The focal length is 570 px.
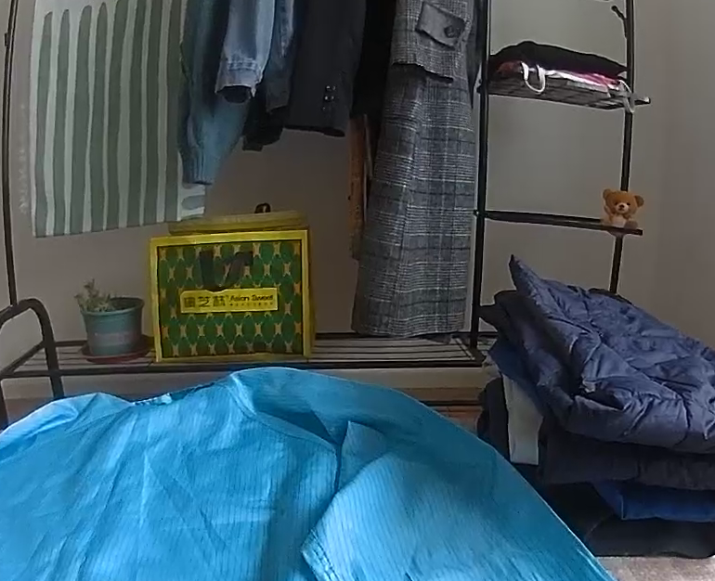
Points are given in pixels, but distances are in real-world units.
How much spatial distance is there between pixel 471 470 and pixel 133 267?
1359 millimetres

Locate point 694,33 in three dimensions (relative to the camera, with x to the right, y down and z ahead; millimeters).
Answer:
(991, -863, 1428)

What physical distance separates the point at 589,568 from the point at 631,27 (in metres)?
1.28

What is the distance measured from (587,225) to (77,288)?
140.7 centimetres

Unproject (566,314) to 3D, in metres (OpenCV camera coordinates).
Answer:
(0.204, 0.017, 0.539)

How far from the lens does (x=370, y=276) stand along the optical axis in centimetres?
106.5

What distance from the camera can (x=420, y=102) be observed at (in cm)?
99.3

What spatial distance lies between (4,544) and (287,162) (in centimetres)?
114.6

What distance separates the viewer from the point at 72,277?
1.60 m

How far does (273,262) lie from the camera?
1.15 m

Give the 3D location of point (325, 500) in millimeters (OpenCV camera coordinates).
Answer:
(-29, 182, 475)

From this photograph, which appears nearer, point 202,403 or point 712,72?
point 202,403

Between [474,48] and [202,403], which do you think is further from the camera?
[474,48]

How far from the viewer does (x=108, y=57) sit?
113.2cm

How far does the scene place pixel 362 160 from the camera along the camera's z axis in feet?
3.69

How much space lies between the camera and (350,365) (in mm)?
1182

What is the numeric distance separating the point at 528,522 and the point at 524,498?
0.02m

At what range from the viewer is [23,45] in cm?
117.0

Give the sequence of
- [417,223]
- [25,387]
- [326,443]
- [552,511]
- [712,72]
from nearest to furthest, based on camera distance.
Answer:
[552,511]
[326,443]
[417,223]
[712,72]
[25,387]

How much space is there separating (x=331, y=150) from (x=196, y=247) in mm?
461

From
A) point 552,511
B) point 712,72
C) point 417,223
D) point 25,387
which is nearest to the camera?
point 552,511

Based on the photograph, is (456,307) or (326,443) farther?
(456,307)

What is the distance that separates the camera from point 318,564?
0.35 meters
